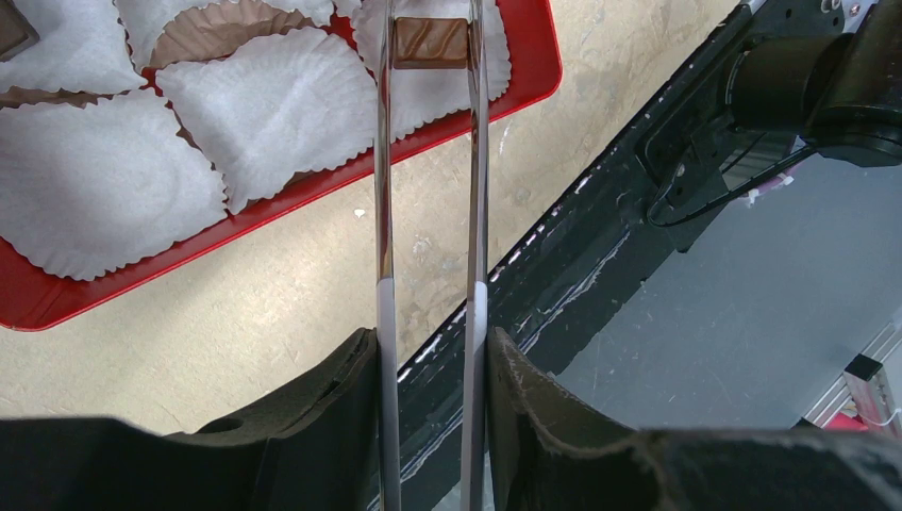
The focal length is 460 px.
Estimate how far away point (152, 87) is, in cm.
19.2
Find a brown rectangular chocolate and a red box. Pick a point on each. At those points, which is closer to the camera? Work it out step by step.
Brown rectangular chocolate: at (430, 37), depth ≈ 15.7 cm
Red box: at (42, 298), depth ≈ 18.5 cm
Depths: 15.7 < 18.5
Answer: brown rectangular chocolate
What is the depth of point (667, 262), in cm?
37.6
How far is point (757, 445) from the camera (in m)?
0.033
